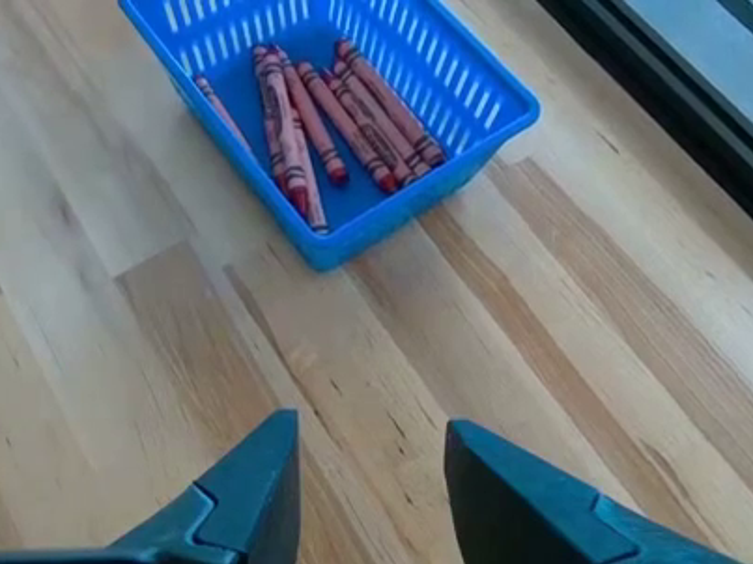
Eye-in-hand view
Horizontal side of the blue basket near <466, 96> where the fingertips appear: left
The gripper backs away from the red crayon near <397, 109> by moving to the left.
